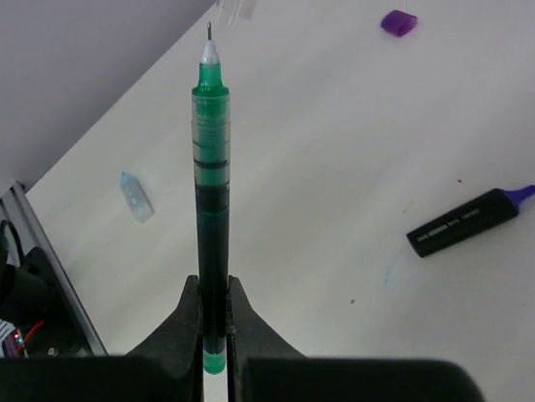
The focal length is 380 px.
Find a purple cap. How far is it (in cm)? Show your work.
Pixel: (397, 21)
Edges: (384, 17), (411, 28)
Size in the image = sqrt((411 - 384)^2 + (28 - 17)^2) = 29 px
Physical size ≈ 3.5 cm
Distance from the camera = focal length * physical size / size in the image = 380 * 3.5 / 29 = 45.9 cm
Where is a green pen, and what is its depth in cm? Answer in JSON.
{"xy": [209, 96], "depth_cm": 8.6}
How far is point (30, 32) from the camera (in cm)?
59.1
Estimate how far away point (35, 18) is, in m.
0.586
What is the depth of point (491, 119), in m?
0.332
